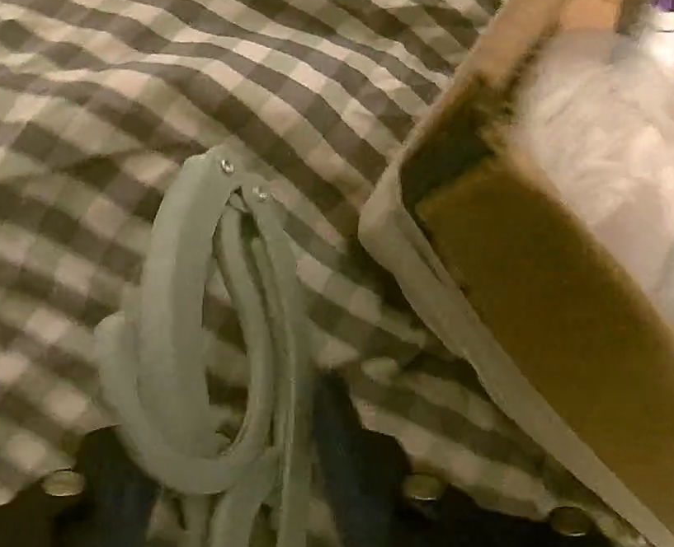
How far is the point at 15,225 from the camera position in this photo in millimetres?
127

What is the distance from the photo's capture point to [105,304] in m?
0.135

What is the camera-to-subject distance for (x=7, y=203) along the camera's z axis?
4.95 inches

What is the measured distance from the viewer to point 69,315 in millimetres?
132

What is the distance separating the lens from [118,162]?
14.0 centimetres

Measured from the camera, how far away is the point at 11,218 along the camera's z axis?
12.7 centimetres

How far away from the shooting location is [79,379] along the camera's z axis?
0.130 metres
